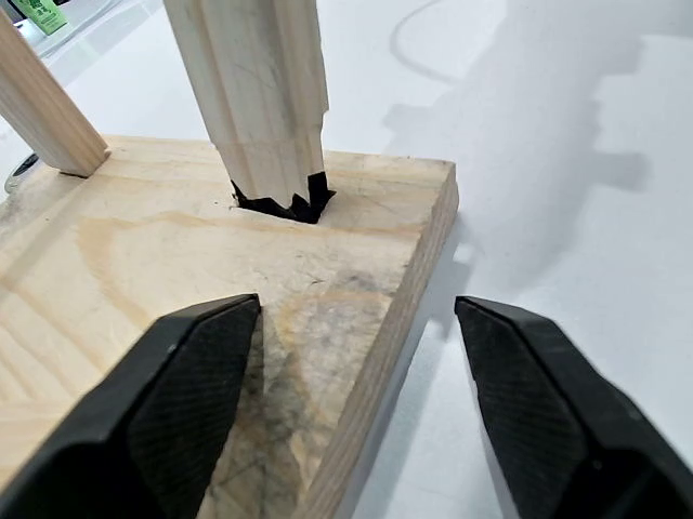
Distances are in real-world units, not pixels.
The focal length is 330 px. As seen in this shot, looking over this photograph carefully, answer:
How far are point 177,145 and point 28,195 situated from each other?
0.092m

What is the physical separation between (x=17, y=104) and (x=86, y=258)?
99mm

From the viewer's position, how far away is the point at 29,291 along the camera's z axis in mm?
131

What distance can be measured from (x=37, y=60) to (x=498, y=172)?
225 millimetres

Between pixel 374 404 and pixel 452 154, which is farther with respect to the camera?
pixel 452 154

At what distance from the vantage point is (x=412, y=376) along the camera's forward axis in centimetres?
10.5

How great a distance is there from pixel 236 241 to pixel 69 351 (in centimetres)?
6.6

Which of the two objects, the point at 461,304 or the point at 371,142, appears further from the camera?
the point at 371,142

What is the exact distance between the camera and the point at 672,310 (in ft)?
0.317

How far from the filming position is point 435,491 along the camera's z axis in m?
0.086

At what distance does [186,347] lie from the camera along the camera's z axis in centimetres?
6.4

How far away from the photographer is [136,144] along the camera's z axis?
17.8cm

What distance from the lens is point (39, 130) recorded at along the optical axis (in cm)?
16.7

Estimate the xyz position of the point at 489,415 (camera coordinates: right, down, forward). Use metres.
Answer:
(0.032, 0.031, 0.077)

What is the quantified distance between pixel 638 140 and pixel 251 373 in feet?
0.563

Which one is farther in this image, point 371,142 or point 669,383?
point 371,142

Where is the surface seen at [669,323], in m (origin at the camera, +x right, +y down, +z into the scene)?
(0.092, 0.012, 0.095)

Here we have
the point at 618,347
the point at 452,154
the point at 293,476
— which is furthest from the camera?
the point at 452,154

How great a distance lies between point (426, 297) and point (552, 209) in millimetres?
60

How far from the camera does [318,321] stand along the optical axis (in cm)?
9.4

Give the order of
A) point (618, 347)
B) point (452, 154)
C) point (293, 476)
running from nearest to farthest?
point (293, 476) < point (618, 347) < point (452, 154)

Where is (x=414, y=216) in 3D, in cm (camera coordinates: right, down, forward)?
(1.9, -2.1, 10.3)

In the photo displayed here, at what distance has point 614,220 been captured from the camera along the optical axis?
4.60 inches
